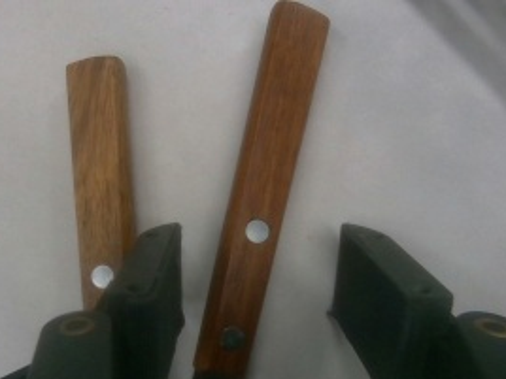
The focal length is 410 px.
[request] The shorter handle at (101, 170) length? Report lengths in m. Tell me briefly.
[reply] 0.058 metres.
[request] Tell me the distance from the camera to the shorter handle at (101, 170). Report lengths in m. Tell me briefly.
[reply] Roughly 0.108 metres from the viewpoint.
[request] how wide would u say the shorter handle at (101, 170) is
Report lengths in m. Tell me briefly.
[reply] About 0.015 metres.
[request] From the camera, how far is the longer handle at (261, 198)? Report lengths in m. Tell me briefly.
[reply] Approximately 0.104 metres.
